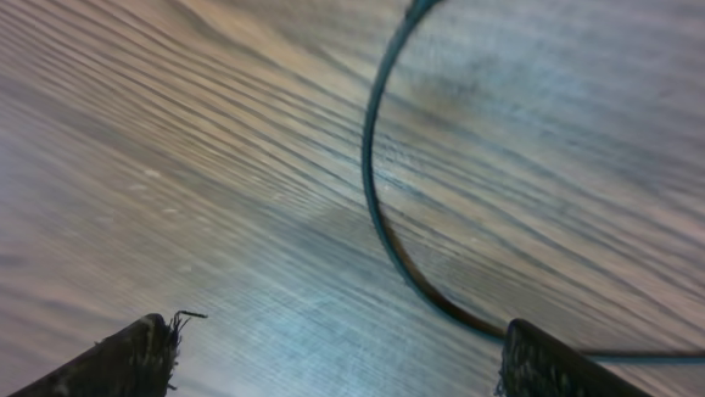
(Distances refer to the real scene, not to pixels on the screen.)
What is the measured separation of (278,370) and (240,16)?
0.530ft

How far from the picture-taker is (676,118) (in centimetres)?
14.1

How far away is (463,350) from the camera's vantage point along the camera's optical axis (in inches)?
6.65

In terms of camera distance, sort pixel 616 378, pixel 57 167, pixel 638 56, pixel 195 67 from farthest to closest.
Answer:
pixel 57 167 > pixel 195 67 > pixel 638 56 > pixel 616 378

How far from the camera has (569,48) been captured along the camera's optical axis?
0.144m

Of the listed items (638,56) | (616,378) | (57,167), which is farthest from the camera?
(57,167)

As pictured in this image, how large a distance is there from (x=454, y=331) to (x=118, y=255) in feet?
0.544

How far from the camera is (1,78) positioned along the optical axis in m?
0.193

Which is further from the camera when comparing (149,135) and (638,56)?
(149,135)

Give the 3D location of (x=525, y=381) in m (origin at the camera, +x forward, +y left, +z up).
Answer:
(0.087, -0.038, -0.040)

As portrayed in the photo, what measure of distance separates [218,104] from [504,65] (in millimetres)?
119

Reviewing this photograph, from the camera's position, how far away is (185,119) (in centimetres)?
17.7

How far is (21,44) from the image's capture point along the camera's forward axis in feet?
0.616

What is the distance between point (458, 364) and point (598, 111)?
11.5 cm

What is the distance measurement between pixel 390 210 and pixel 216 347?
0.111 m

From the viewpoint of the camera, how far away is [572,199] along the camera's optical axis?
15.1cm

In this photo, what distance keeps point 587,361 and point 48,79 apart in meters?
0.241

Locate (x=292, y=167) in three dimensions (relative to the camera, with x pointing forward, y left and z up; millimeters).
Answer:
(171, 26, 13)

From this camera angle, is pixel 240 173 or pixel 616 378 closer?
pixel 616 378

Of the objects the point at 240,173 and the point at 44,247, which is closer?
the point at 240,173

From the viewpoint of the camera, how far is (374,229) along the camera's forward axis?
168mm

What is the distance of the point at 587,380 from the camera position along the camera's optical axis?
6.7 centimetres

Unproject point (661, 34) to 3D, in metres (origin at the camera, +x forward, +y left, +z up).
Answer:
(0.137, -0.107, 0.057)
